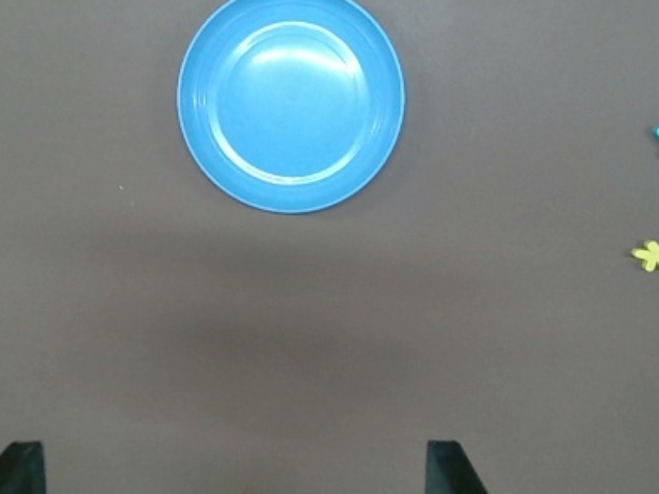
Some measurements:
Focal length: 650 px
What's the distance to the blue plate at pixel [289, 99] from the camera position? Its depth is about 22.3 inches.
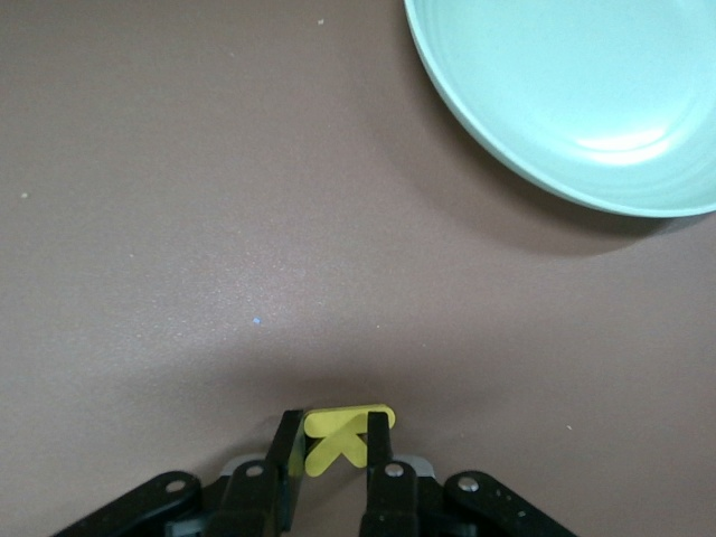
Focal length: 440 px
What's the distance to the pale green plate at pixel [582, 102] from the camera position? Its depth is about 7.9 inches.
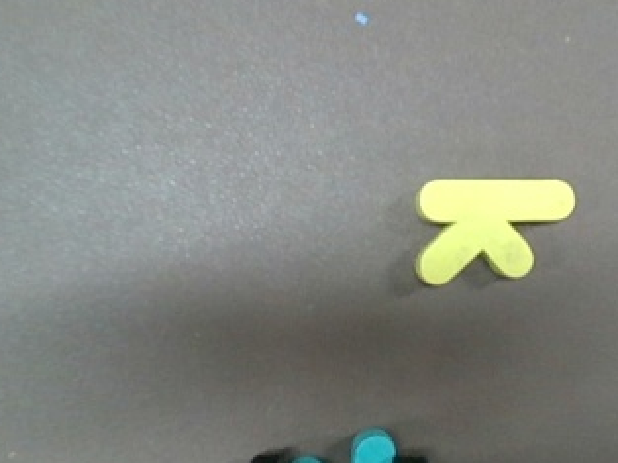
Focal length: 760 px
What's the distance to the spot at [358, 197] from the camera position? Its depth is about 6.5 inches.
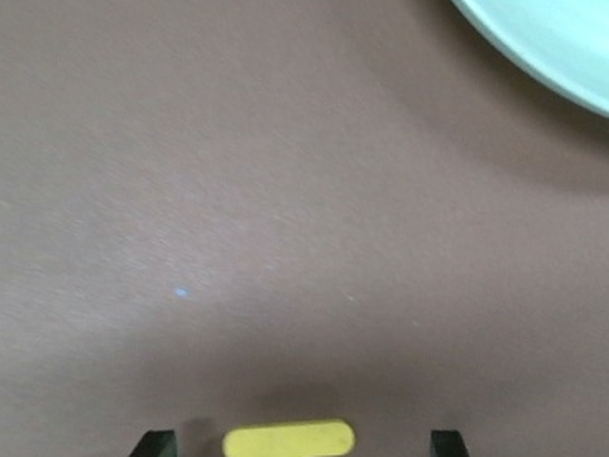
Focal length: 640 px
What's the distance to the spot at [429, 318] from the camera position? Its depth is about 7.3 inches.
